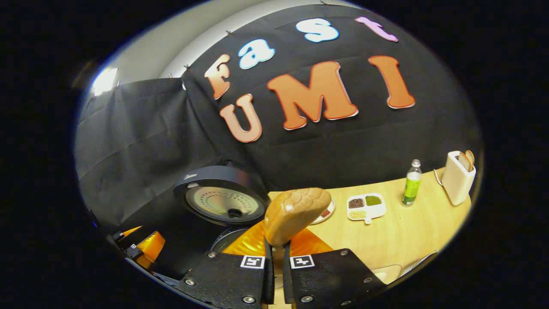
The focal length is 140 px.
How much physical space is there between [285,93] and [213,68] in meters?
0.598

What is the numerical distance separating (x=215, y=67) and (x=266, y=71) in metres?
0.430

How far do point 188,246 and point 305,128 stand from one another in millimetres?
1247

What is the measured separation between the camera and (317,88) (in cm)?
53.2

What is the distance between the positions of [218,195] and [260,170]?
67.1 cm

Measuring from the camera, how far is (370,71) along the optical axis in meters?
0.371

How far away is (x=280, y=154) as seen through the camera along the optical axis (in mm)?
799

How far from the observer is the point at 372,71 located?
36.5 centimetres

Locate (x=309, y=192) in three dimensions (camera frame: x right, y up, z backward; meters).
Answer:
(0.023, -0.027, -0.089)

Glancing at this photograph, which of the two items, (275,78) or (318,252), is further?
(275,78)

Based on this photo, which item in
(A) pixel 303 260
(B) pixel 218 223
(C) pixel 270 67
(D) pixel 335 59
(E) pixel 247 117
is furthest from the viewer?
(E) pixel 247 117

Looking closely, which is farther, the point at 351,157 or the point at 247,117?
the point at 247,117

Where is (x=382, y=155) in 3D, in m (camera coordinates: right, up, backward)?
(0.514, 0.011, -0.517)

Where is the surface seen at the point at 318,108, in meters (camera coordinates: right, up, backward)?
(0.201, 0.257, -0.577)

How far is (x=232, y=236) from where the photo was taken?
33.4cm

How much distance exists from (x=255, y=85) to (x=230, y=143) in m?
0.482

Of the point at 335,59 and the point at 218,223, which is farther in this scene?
the point at 335,59

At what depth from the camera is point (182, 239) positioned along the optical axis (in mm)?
684

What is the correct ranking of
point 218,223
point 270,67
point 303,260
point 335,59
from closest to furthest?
point 303,260, point 218,223, point 335,59, point 270,67

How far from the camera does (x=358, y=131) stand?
0.536m

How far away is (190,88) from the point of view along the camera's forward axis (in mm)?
788

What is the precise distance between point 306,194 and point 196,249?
1.214m

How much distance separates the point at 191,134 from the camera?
897mm
